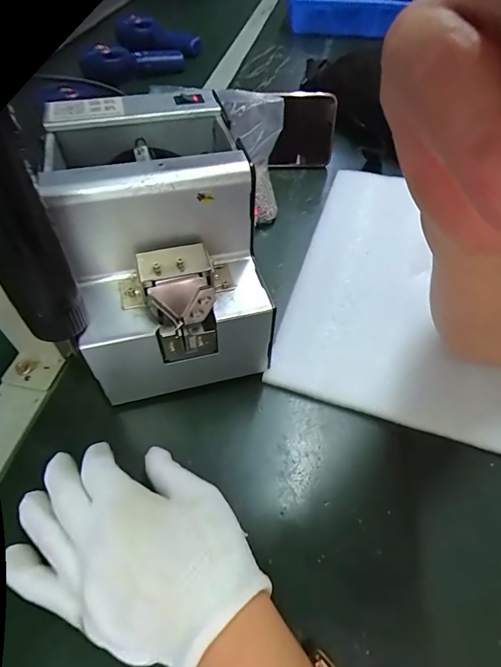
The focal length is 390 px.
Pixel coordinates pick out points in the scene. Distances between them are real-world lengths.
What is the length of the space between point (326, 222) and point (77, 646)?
394 millimetres

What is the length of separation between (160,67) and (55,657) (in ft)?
2.644

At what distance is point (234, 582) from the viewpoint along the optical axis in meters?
0.184

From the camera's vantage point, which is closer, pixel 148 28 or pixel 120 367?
pixel 120 367

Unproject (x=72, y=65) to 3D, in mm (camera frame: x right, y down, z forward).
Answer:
(-316, -476, 691)

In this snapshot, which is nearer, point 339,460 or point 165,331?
point 165,331

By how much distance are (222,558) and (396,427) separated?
0.164 meters

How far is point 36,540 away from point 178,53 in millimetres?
758

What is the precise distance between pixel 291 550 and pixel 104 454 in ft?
0.429

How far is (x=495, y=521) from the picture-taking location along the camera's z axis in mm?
250

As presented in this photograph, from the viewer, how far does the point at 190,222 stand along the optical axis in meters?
0.258

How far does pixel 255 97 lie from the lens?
0.368 m

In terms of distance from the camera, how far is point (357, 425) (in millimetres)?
292

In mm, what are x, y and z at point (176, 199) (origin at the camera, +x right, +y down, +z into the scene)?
(-45, -82, 238)

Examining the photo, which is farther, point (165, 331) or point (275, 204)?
point (275, 204)

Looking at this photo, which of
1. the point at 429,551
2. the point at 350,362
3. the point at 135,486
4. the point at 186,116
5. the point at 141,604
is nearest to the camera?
the point at 141,604

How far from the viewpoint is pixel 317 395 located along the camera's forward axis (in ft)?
0.990

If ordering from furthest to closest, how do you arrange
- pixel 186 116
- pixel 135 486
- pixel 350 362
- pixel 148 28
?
pixel 148 28 > pixel 350 362 > pixel 186 116 > pixel 135 486

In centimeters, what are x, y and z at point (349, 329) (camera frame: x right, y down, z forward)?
(8.5, -0.3, 33.4)

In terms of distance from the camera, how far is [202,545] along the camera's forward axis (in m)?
0.190

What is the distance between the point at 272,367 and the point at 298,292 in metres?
0.085

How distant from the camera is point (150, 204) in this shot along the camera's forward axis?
0.777 ft

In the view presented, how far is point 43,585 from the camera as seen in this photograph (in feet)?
0.698
